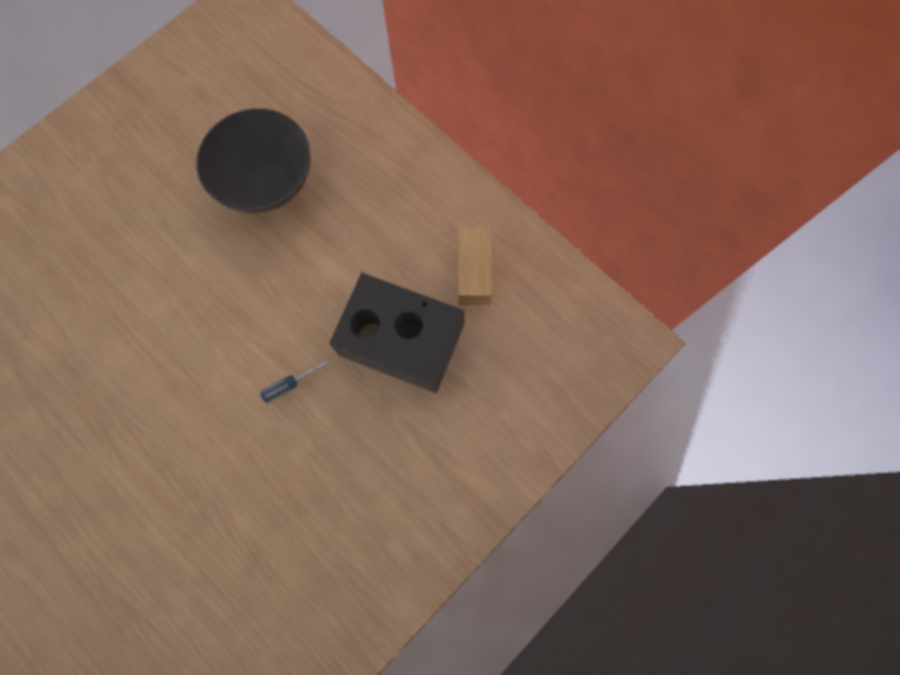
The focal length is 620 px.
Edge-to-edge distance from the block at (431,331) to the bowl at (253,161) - 139mm
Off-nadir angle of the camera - 15°
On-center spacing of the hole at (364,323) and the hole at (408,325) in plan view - 52mm
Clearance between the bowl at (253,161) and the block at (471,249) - 206mm
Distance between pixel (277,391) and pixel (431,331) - 209mm
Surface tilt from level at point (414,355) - 0°
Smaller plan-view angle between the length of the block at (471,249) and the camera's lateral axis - 90°
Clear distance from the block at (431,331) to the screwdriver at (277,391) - 16mm
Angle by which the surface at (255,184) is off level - 2°
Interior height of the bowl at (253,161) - 66mm
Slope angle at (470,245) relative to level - 0°
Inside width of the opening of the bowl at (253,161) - 143mm
